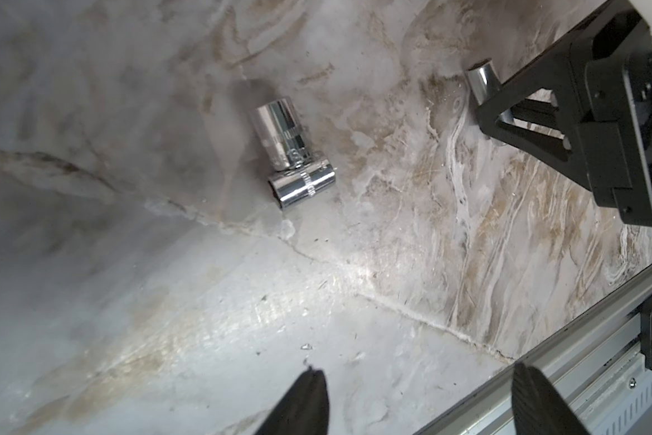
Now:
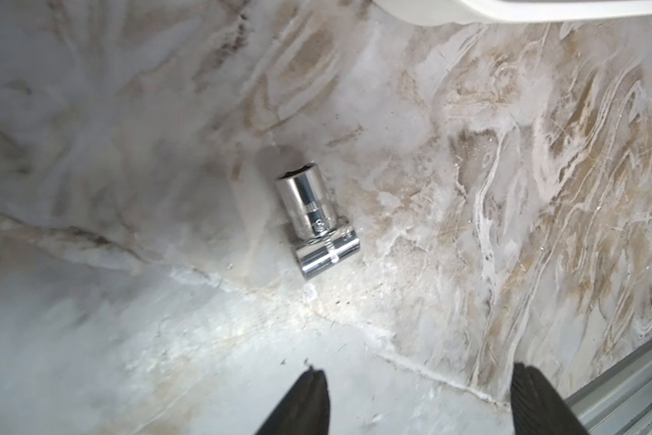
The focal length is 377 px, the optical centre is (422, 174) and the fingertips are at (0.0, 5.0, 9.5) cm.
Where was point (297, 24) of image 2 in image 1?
out of view
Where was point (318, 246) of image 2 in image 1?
[294, 177]
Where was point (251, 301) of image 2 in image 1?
[228, 235]
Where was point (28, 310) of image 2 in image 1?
out of view
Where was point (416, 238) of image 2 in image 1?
[391, 179]
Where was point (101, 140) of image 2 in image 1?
[65, 64]
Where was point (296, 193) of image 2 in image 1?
[269, 121]
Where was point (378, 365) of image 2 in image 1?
[359, 303]
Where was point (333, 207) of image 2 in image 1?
[308, 143]
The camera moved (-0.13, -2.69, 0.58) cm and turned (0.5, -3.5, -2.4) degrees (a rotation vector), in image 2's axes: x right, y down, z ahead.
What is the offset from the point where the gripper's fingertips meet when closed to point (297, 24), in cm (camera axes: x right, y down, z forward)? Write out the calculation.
Same point in image 1: out of view, so can't triangulate
Estimated depth ≈ 15.3 cm
Right of the camera ≈ -5.1 cm
Down from the camera ≈ -5.7 cm
Offset = (right, down, depth) - fingertips = (-5.1, -5.7, 15.3) - (0.0, 5.0, 9.5) = (-5.1, -10.7, 5.8) cm
If I closed now, would that point be between the fingertips? no
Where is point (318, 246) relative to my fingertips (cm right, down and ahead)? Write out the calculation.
Same point in image 1: (294, 177)
Lens distortion: small, but non-square pixels can throw off triangulation
Estimated depth ≈ 15.3 cm
Right of the camera ≈ -4.2 cm
Down from the camera ≈ 2.7 cm
Offset = (right, down, depth) - fingertips = (-4.2, 2.7, 15.3) - (0.0, 5.0, 9.5) = (-4.2, -2.3, 5.8) cm
If I closed now, would that point be between the fingertips? no
